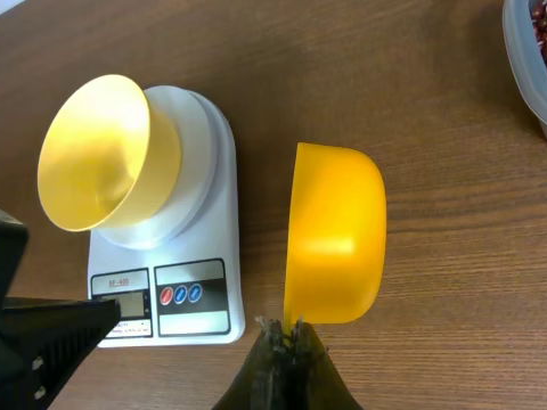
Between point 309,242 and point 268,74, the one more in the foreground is point 309,242.
